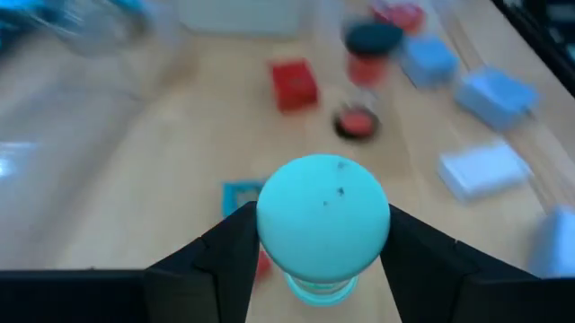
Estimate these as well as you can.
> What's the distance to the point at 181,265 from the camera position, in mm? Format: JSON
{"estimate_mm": 60}
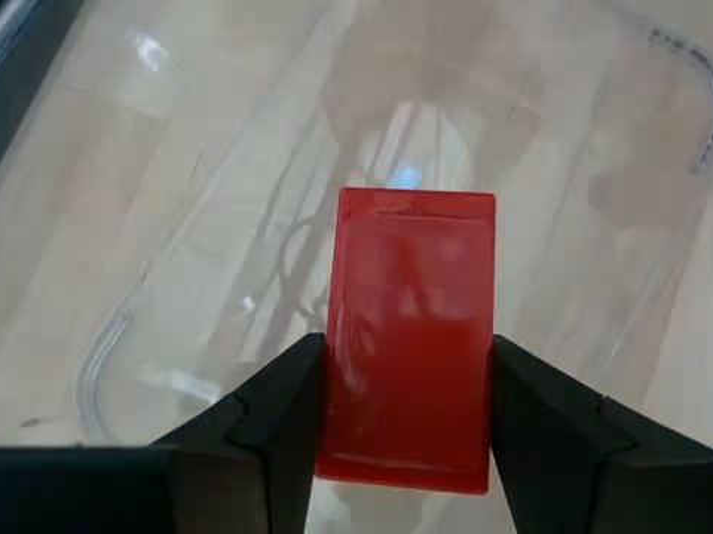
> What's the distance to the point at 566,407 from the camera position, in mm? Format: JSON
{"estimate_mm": 70}
